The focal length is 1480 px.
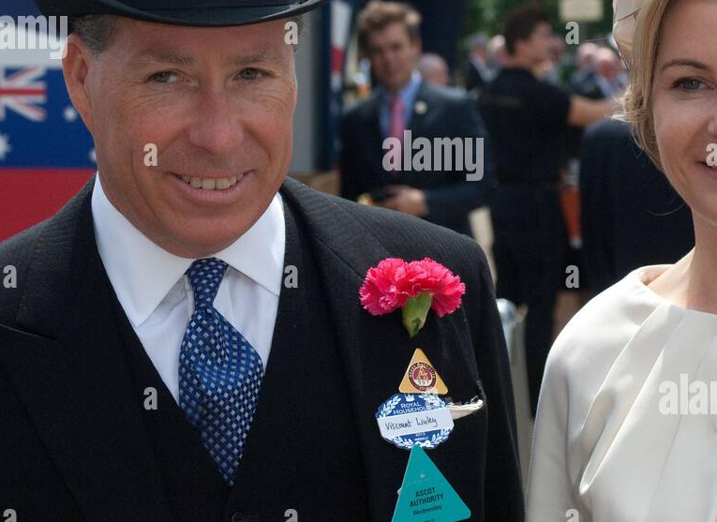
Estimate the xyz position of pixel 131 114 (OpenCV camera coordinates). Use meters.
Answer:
(-0.37, -0.24, 2.42)

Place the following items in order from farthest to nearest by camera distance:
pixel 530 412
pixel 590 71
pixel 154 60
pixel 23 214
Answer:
pixel 590 71
pixel 530 412
pixel 23 214
pixel 154 60

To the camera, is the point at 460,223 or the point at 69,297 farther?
the point at 460,223

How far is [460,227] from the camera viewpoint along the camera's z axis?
7218 millimetres

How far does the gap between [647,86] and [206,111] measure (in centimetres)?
80

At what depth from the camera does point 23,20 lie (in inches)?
182

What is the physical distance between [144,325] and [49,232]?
0.26 m

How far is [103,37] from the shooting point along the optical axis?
97.4 inches

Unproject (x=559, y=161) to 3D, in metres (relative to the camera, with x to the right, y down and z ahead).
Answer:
(1.09, -0.54, 8.02)

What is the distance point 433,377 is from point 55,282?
673 mm

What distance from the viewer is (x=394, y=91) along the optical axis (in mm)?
7292

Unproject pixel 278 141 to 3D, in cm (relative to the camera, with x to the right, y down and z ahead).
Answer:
(-13, -20, 246)

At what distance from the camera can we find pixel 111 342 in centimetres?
250

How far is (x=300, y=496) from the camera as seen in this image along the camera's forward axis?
8.19 feet

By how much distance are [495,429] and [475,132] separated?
182 inches

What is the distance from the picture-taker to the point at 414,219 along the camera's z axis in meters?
2.94

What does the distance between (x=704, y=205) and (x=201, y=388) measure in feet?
3.00

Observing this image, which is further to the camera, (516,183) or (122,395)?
(516,183)

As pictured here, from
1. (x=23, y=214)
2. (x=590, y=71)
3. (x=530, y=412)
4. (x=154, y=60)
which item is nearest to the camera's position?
(x=154, y=60)

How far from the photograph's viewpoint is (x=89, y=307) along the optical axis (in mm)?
2523

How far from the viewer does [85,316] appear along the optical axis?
8.26ft

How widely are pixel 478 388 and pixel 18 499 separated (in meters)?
0.83

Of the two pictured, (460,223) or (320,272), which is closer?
(320,272)
